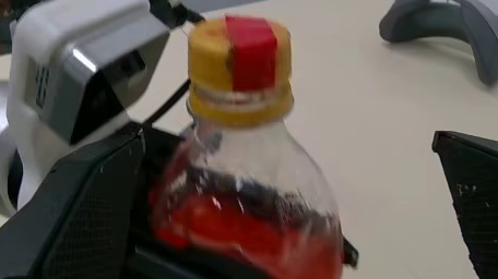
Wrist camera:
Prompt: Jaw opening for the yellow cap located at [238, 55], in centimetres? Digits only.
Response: 2.6

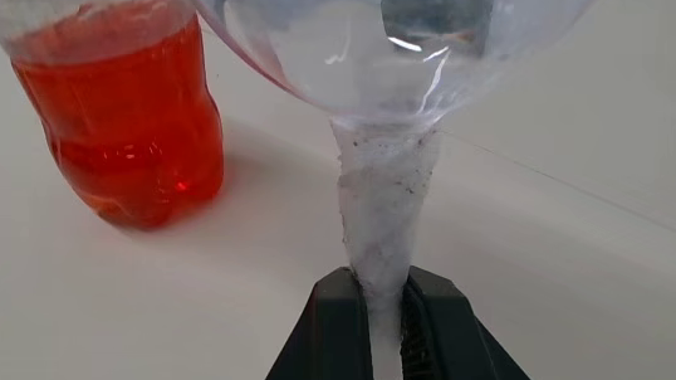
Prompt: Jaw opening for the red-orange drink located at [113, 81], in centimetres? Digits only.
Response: 6.1

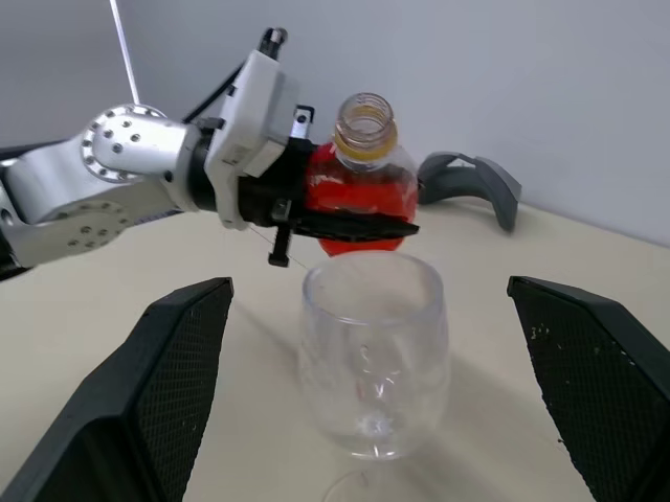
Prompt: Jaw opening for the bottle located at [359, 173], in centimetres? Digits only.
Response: 5.3

